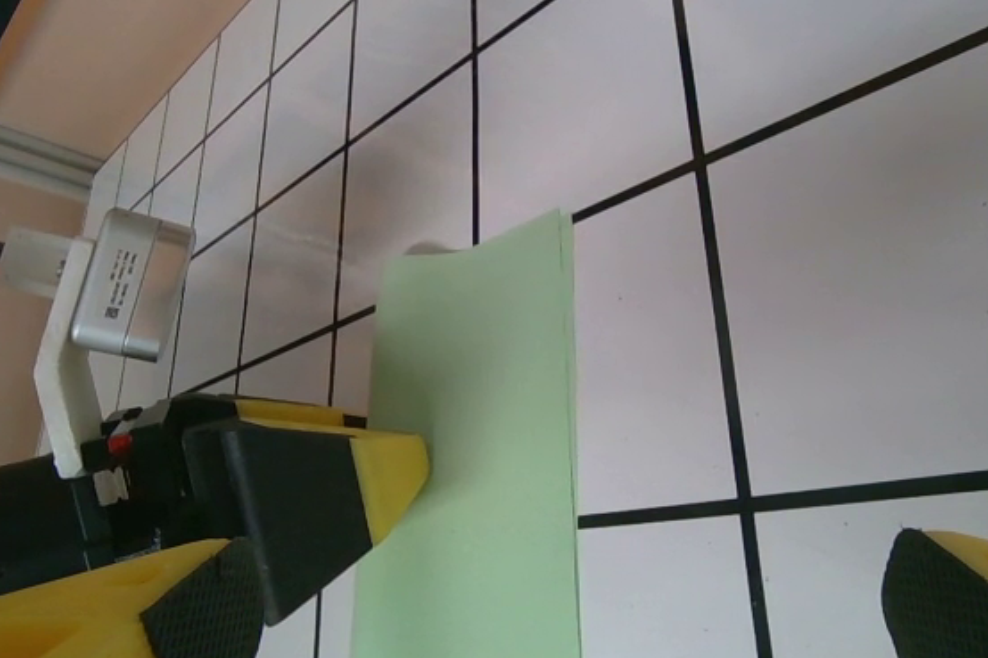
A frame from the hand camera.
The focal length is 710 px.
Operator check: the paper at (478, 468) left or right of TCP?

left

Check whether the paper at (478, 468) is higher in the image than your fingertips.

yes

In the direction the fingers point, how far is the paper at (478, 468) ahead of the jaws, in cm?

around 12.9 centimetres

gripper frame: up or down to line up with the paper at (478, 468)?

down

